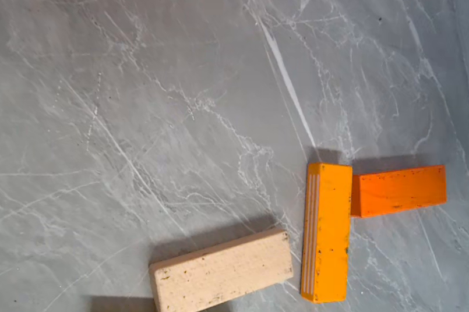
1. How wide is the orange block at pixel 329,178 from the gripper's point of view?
3.1 centimeters.
